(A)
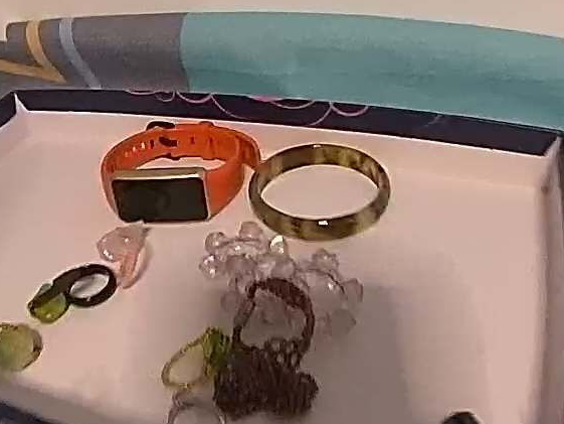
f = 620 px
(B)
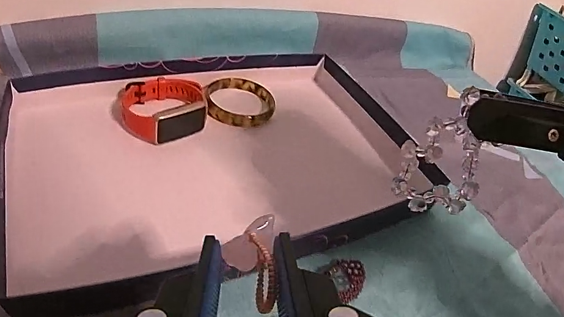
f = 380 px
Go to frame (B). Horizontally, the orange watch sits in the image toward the left.
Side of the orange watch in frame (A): left.
